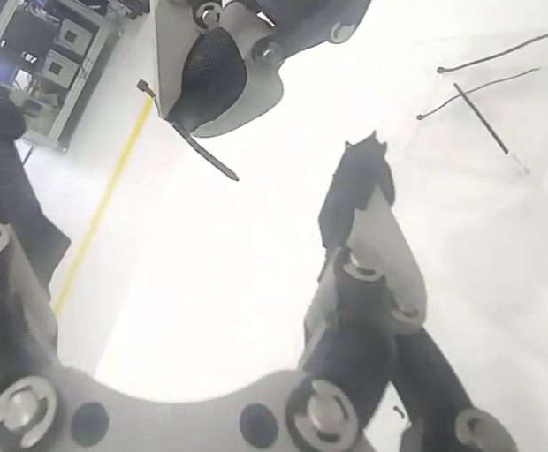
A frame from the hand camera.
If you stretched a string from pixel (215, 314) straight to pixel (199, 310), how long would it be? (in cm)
2.8 centimeters.
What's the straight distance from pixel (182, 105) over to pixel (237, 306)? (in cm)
32.4 centimeters.
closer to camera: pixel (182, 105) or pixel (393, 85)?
Pixel (182, 105).
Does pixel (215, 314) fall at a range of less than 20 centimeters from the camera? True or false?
False.
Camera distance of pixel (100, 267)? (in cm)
201.9 centimeters.
